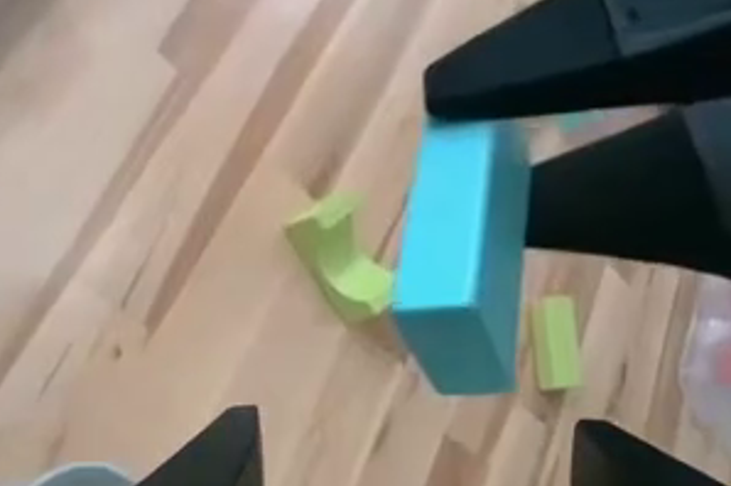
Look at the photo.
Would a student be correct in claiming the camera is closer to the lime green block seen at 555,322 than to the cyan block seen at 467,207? No.
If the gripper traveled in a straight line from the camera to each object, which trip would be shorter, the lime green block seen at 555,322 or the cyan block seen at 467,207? The cyan block.
